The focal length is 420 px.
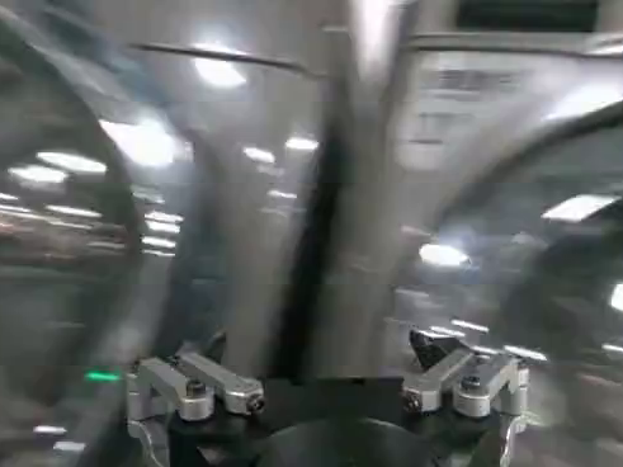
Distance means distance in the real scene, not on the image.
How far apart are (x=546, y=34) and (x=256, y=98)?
0.329 metres

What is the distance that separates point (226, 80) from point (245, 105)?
43mm

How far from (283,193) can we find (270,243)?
60mm

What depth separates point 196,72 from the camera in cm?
52.6

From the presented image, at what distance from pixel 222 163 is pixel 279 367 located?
25.3 centimetres

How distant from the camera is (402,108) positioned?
0.492m

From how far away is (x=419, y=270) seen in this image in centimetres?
47.5

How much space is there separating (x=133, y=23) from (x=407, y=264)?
0.466m

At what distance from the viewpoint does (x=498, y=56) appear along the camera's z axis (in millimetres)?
472

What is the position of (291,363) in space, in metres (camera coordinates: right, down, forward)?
(-0.025, 0.154, 0.494)

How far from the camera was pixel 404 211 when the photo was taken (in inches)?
19.18

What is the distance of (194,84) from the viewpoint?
20.66 inches

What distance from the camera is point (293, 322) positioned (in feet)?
1.643

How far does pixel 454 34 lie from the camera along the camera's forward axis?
48.5 cm

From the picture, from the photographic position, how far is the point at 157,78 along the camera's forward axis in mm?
531

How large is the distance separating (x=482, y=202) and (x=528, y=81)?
13.7 cm

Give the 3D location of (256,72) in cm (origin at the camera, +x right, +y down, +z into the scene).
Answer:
(-6.7, -19.4, 51.2)

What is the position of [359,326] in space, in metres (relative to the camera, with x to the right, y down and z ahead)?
(0.055, 0.106, 0.480)
